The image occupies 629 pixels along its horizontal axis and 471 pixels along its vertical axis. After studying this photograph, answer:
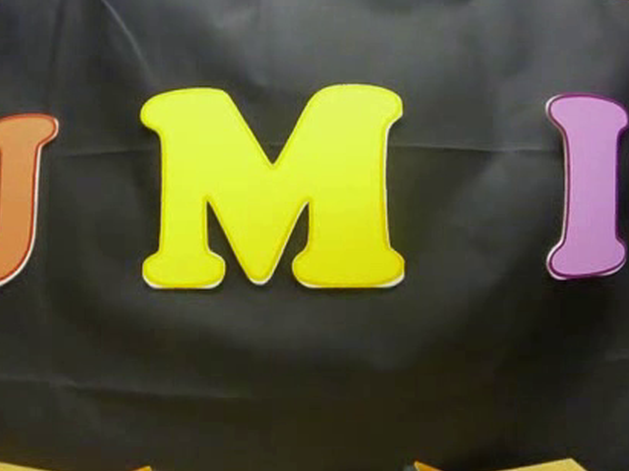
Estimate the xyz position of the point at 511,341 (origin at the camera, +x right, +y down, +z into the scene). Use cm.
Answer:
(28.0, 16.5, 62.8)

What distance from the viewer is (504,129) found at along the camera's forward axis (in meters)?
0.623

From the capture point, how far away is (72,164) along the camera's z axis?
1.927 ft

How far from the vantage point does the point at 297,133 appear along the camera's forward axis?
0.601 metres

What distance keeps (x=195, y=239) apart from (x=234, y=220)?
0.056 m

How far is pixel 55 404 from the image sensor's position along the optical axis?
57.3 centimetres

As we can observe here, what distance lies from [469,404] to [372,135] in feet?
1.453

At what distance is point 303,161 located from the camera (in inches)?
23.66

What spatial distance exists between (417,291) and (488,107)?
0.305 m

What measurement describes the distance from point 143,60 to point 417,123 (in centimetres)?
37.9

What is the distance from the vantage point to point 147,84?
59.2cm

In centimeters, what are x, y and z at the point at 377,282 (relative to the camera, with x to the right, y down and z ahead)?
(8.0, 6.6, 60.7)

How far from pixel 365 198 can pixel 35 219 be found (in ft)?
1.446

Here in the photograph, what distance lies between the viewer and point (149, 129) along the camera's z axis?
59.1cm

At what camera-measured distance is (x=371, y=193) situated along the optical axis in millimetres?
607

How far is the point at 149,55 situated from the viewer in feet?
1.947

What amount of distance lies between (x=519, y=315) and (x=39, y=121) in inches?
29.13

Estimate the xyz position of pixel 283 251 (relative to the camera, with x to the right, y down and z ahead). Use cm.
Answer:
(-3.8, 2.2, 59.9)
